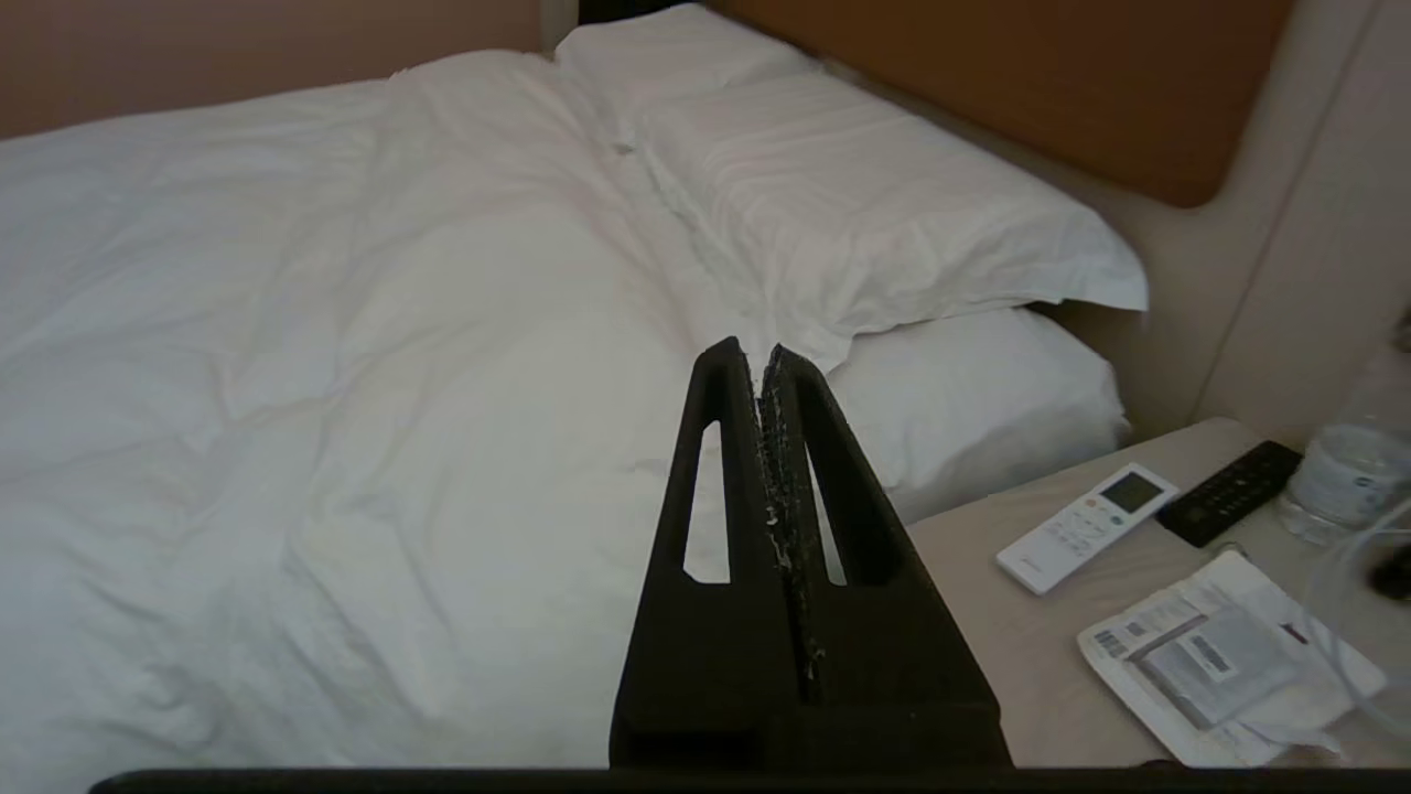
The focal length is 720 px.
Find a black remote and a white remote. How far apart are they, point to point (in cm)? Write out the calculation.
Black remote: at (1241, 486), depth ≈ 66.6 cm
White remote: at (1045, 555), depth ≈ 62.5 cm
Offset in the image plane ≈ 21.3 cm
Depth offset = 66.6 - 62.5 = 4.1 cm
Straight-line distance = √(offset in the image plane² + depth offset²) = √(21.3² + 4.1²) = 21.7 cm
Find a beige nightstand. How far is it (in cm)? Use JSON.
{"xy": [1070, 726], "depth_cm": 52.6}
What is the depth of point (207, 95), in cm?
224.2
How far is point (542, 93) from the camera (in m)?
1.405
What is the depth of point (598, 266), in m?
0.768
